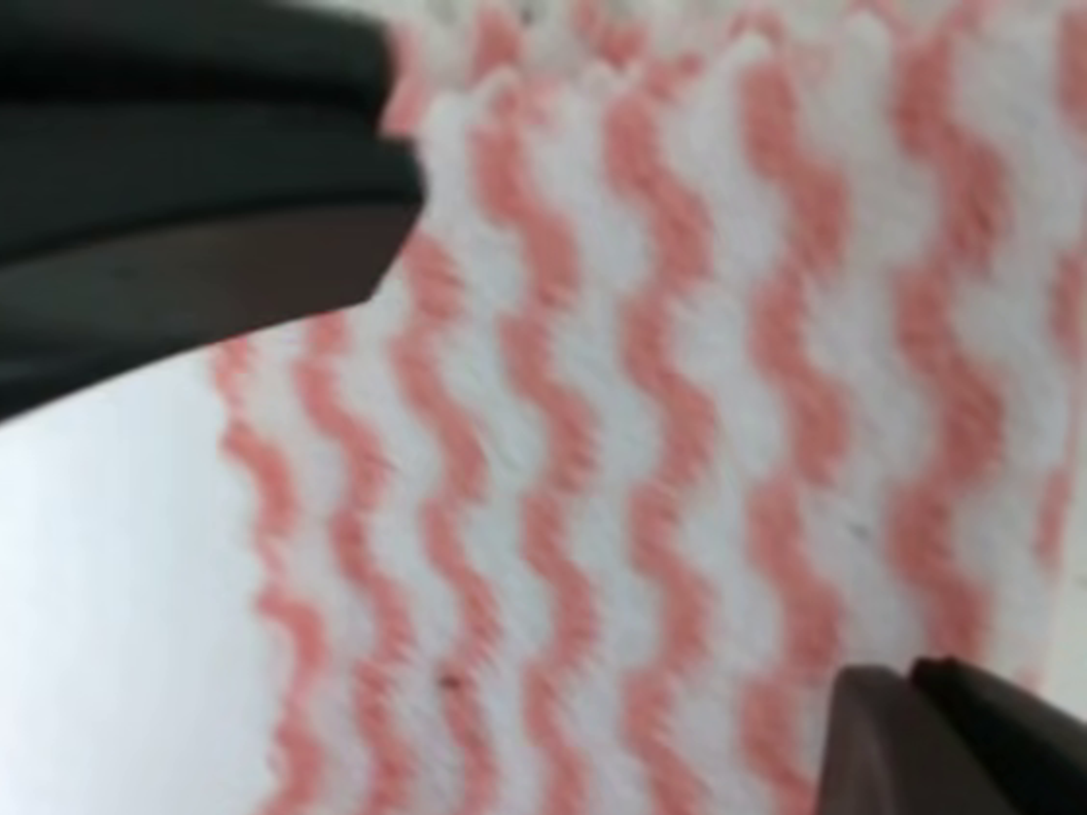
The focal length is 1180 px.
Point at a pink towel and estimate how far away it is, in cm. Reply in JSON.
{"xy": [691, 423], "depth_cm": 14.8}
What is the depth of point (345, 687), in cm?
17.8
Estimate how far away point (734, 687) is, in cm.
15.5
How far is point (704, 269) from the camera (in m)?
0.143
